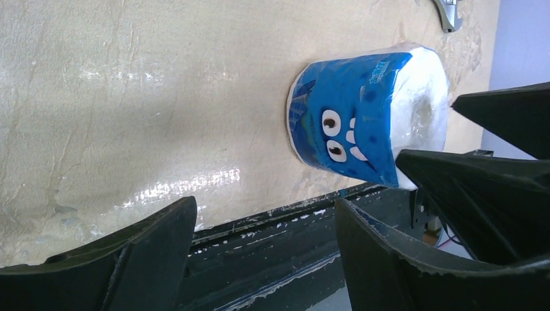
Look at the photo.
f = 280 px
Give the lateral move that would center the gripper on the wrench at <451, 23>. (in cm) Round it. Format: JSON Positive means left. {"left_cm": -27}
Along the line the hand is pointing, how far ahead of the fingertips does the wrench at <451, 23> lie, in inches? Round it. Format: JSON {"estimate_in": 14}
